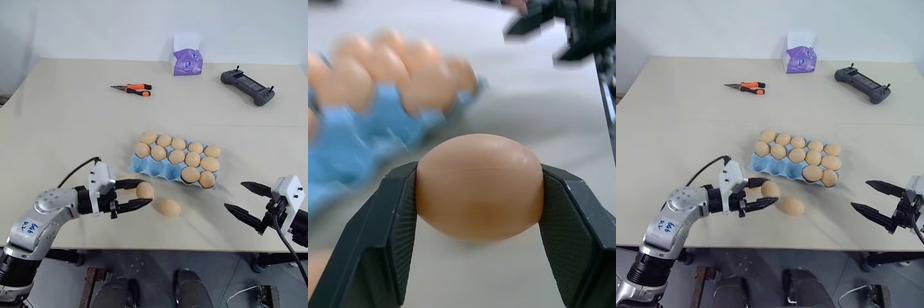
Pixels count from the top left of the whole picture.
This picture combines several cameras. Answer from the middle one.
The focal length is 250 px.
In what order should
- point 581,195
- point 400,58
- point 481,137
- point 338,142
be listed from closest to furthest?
point 581,195 < point 481,137 < point 338,142 < point 400,58

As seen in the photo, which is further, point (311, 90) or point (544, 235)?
point (311, 90)

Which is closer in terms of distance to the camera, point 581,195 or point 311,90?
point 581,195

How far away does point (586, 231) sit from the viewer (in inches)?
2.49

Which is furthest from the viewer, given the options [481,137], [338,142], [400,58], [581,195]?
[400,58]

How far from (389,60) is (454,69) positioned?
2.33 inches

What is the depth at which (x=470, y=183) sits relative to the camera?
8.3 centimetres

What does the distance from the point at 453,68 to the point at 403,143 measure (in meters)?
0.098

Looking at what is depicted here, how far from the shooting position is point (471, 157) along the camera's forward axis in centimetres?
8.5

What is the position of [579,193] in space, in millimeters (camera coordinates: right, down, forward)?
(33, 11, 72)

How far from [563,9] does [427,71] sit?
0.167 meters

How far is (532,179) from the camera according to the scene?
3.41 inches

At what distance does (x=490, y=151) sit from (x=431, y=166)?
2.1cm

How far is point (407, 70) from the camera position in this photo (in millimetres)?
225

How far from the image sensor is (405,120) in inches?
7.84

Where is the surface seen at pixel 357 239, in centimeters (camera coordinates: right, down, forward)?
(-2.6, 2.1, 6.1)

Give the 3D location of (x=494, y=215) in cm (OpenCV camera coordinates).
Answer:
(1.0, 2.0, 8.3)

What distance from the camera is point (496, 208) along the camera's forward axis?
0.083 meters

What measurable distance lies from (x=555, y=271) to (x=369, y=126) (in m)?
0.159

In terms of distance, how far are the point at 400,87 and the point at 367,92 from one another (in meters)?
0.027

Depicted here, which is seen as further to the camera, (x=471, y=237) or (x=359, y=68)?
(x=359, y=68)

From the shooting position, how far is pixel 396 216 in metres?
0.065

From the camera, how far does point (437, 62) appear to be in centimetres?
22.8
